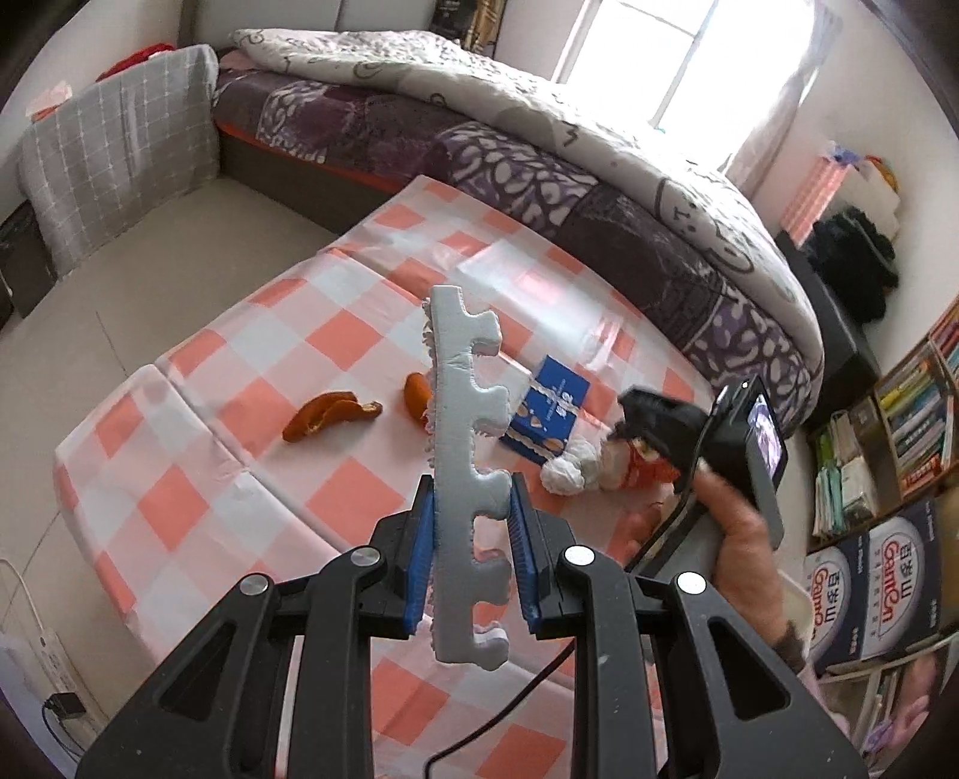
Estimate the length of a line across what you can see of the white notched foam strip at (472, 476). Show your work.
True size ≈ 2.5 cm
Endpoints: (433, 478), (511, 476)
Size in pixels = √((511 − 433)² + (478 − 476)²) = 78 px
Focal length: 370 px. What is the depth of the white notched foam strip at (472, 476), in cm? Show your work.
Depth = focal length × true size / size in pixels = 370 × 2.5 / 78 = 11.9 cm
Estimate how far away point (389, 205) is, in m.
0.515
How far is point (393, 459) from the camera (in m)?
0.298
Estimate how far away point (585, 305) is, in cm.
47.0
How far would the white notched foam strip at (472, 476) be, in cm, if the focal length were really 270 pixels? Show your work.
Depth = focal length × true size / size in pixels = 270 × 2.5 / 78 = 8.7 cm
